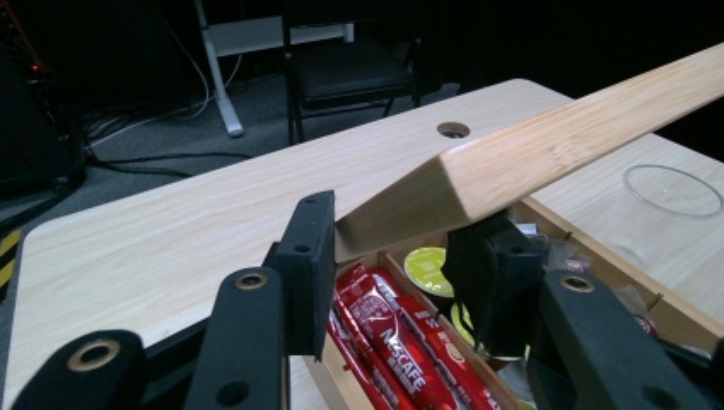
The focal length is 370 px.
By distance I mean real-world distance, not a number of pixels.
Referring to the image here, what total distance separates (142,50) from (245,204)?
1.490m

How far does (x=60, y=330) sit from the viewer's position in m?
0.313

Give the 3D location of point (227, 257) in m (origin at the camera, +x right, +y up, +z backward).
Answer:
(-0.136, -0.053, -0.376)

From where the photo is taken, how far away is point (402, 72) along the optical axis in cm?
125.5

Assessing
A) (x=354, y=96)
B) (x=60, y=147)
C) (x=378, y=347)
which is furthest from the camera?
(x=60, y=147)

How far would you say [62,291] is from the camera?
1.126 feet

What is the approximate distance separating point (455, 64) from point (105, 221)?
177.4cm

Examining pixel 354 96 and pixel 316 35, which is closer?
pixel 354 96

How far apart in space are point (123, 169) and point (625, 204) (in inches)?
68.62

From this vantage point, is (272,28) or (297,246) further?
(272,28)

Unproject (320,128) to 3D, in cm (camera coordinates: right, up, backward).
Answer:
(-20.1, 36.5, -177.6)

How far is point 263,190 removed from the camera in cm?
45.5

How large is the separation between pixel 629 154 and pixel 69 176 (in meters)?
1.776

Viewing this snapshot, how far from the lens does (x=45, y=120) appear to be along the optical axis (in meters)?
1.267

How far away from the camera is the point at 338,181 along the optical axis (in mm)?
467

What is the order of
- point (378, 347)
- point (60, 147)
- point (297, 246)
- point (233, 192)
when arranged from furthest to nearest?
point (60, 147) → point (233, 192) → point (378, 347) → point (297, 246)

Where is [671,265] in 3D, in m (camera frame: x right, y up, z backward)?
(0.308, -0.060, -0.365)

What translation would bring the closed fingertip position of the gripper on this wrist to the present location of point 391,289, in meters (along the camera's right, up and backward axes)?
(0.011, -0.050, -0.140)

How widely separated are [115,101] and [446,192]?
2.115m

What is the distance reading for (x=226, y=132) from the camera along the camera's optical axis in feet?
5.869

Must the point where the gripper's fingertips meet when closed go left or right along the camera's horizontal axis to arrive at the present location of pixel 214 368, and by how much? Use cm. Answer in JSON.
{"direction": "left", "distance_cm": 3.0}

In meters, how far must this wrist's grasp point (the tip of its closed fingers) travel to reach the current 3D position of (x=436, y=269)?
0.164

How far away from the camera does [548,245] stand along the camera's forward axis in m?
0.301

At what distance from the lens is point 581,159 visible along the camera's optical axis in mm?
80

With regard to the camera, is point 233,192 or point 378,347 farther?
point 233,192

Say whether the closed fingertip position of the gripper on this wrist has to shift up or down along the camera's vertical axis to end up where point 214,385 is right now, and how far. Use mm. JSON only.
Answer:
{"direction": "down", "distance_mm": 16}

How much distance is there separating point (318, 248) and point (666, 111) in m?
0.095
